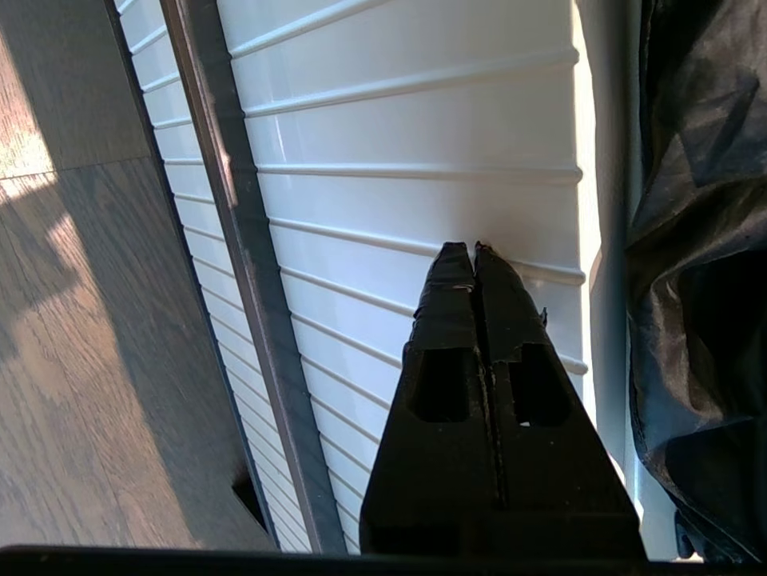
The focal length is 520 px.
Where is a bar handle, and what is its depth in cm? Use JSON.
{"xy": [228, 199], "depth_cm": 22.0}
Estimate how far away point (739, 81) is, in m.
0.086
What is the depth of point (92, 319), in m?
0.416
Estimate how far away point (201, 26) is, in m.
0.199
